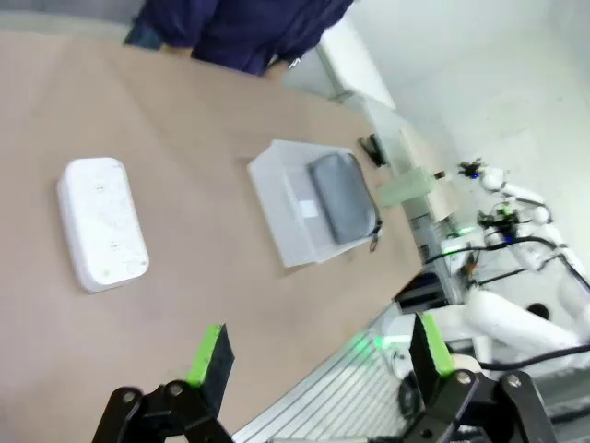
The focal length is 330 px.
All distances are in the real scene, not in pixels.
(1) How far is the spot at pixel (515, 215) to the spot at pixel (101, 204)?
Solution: ~44.5 inches
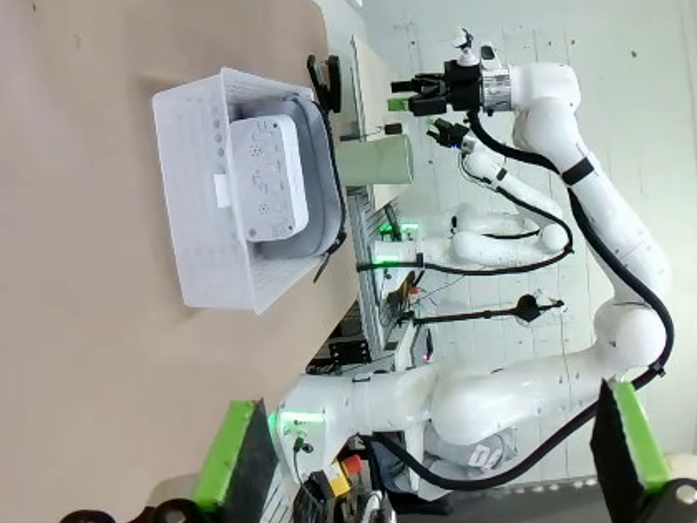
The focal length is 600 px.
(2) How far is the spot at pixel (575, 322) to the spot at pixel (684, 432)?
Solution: ~48.6 inches
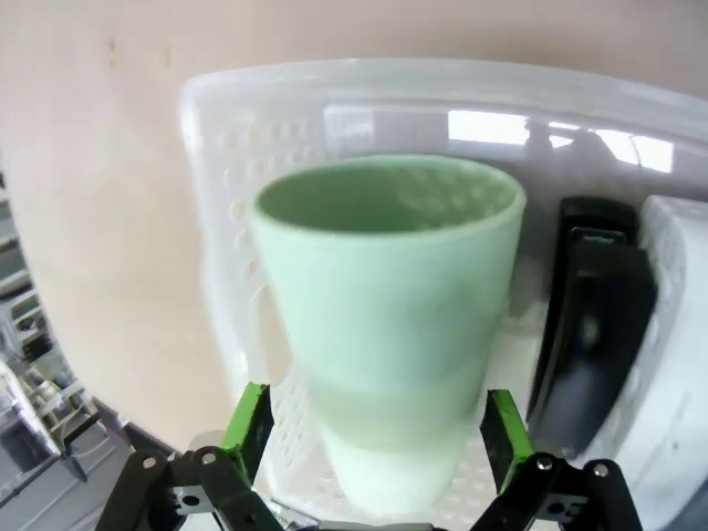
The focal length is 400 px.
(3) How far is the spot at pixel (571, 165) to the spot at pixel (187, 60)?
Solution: ~7.9 inches
